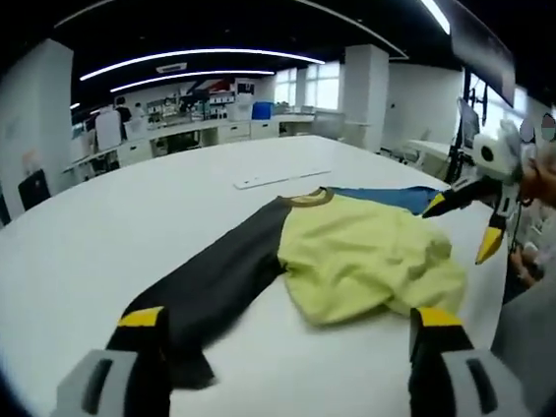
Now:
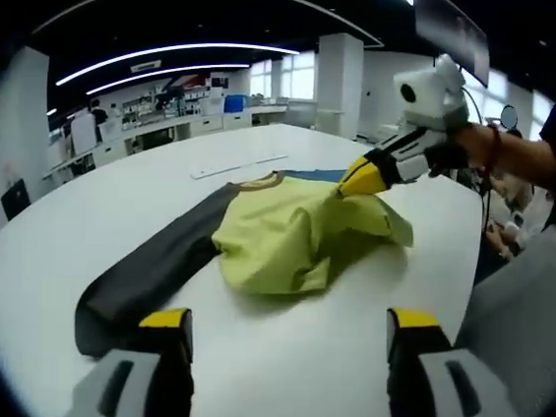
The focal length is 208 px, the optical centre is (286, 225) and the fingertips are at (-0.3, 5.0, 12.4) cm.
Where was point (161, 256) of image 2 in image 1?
[220, 272]
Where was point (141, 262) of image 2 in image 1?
[197, 276]
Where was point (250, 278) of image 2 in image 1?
[327, 303]
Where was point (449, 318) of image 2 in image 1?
[481, 333]
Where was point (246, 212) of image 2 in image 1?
[305, 230]
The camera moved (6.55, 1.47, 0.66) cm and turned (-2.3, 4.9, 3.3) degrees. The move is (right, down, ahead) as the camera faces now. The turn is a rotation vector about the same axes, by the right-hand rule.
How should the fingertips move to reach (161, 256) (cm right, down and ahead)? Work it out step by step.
Match in image 1: (220, 272)
Lens distortion: too large to triangulate
Depth by eye ≈ 24.2 cm
Right of the camera ≈ -16.8 cm
Down from the camera ≈ 4.1 cm
From the fingertips = (right, down, depth) − fingertips = (-16.8, 4.1, 24.2) − (-0.3, 5.0, 12.4) = (-16.5, -0.9, 11.8) cm
Between the fingers? no
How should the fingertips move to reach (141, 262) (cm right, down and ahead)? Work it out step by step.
Match in image 1: (197, 276)
Lens distortion: too large to triangulate
Depth by eye ≈ 22.9 cm
Right of the camera ≈ -19.8 cm
Down from the camera ≈ 4.9 cm
From the fingertips = (right, down, depth) − fingertips = (-19.8, 4.9, 22.9) − (-0.3, 5.0, 12.4) = (-19.5, -0.1, 10.5) cm
Between the fingers? no
